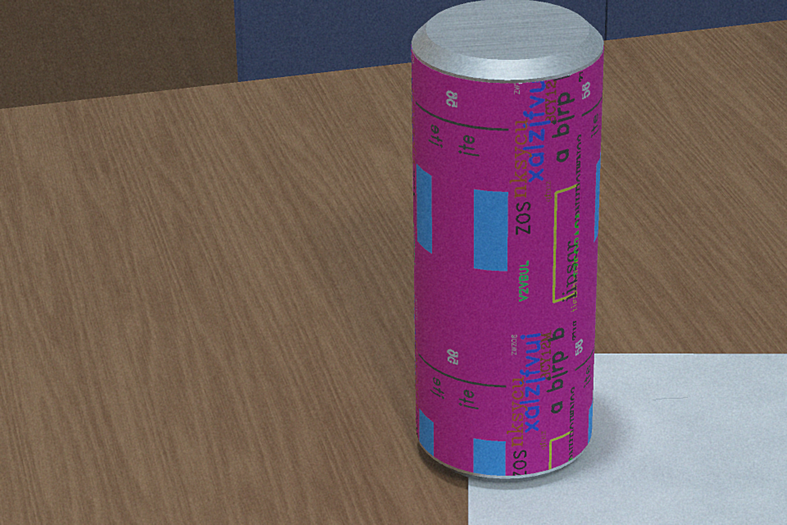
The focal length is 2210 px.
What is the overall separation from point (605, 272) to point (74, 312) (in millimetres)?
184

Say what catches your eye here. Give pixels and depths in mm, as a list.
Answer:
- can (506, 235): 607 mm

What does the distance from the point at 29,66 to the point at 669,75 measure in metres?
1.839

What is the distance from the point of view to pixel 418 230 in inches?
24.66

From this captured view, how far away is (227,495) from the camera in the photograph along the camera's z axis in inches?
25.53

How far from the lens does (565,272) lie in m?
0.618

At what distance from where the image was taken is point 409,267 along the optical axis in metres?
0.774

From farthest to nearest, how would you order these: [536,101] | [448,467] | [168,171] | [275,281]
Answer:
1. [168,171]
2. [275,281]
3. [448,467]
4. [536,101]

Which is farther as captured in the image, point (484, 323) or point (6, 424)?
point (6, 424)

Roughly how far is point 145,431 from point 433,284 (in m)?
0.113

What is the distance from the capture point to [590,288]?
2.072ft

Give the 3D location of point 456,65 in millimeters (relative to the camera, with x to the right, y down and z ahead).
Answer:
(17, -53, 590)

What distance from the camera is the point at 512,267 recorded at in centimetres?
61.1

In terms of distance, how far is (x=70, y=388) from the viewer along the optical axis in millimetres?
704

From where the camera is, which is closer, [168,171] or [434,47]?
[434,47]

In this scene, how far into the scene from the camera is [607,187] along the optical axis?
82.8 cm

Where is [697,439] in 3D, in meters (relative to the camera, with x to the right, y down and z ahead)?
(0.092, 0.054, 0.669)

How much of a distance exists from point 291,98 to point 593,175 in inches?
12.23
